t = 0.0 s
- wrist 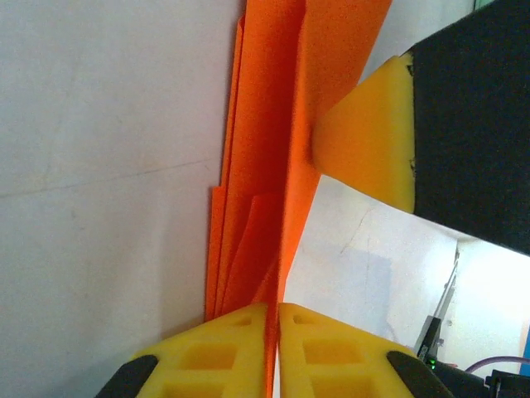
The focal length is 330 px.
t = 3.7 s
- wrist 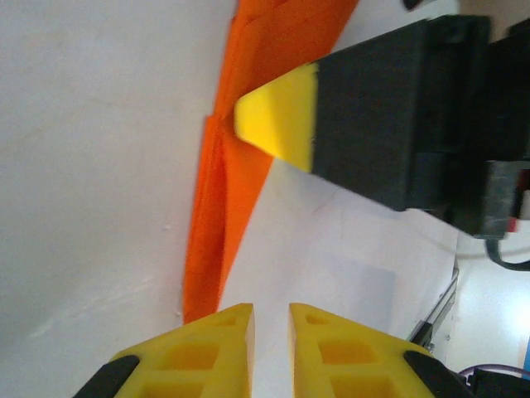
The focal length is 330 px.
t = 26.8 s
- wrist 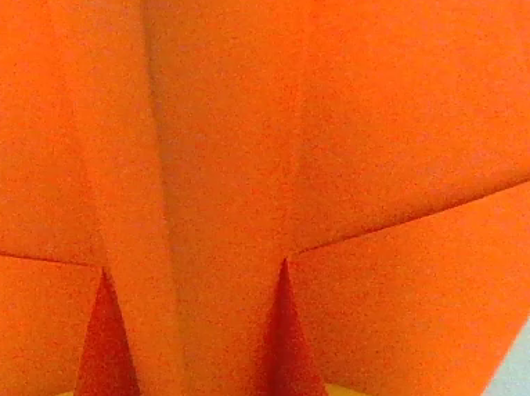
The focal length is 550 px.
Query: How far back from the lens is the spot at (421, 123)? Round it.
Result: Somewhere near 9 centimetres.
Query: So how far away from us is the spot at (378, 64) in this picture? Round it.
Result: Maybe 9 centimetres.
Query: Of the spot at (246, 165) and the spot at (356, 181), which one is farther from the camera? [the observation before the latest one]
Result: The spot at (246, 165).
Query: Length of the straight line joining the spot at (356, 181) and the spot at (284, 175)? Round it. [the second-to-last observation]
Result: Estimated: 6 centimetres.
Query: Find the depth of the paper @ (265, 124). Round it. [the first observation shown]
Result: 9 centimetres or so.
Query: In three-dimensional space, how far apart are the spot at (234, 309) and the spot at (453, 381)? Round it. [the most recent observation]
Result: roughly 4 centimetres
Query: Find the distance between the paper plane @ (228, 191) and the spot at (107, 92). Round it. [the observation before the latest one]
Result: They're about 6 centimetres apart.
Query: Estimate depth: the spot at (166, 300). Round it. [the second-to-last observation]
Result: About 12 centimetres.
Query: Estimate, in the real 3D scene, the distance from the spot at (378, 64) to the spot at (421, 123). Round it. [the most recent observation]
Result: 1 centimetre or so.
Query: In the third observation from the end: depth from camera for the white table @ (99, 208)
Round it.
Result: Depth: 6 centimetres.
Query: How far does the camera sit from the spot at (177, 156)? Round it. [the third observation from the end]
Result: 7 centimetres from the camera.
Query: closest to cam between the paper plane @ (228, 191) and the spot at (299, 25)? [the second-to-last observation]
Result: Closer: the paper plane @ (228, 191)
